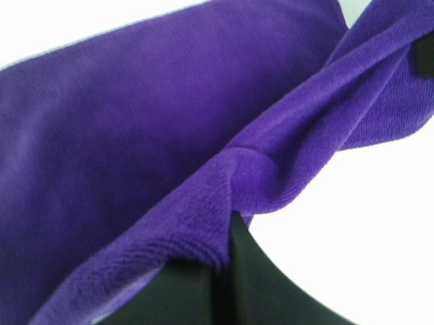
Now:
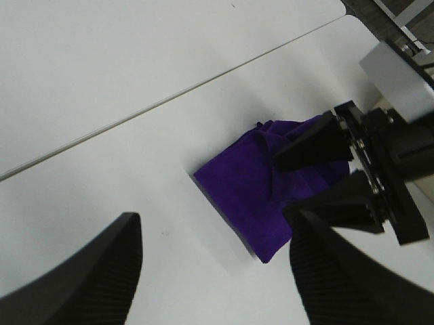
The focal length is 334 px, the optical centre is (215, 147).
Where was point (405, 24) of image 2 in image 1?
out of view
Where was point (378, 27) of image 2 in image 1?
out of view
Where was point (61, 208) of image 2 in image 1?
out of view
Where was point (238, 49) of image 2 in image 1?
out of view
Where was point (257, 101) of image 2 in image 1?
out of view
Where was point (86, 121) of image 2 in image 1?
out of view
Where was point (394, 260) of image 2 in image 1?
out of view
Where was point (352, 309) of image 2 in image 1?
on the gripper
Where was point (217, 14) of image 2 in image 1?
out of view
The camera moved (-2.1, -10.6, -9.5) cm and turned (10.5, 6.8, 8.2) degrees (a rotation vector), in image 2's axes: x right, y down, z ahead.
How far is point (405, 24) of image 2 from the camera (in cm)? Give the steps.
Same point in image 1: out of view, so can't triangulate
Depth: about 184.3 cm
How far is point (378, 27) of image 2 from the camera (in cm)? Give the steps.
Same point in image 1: out of view, so can't triangulate
Depth: about 175.3 cm
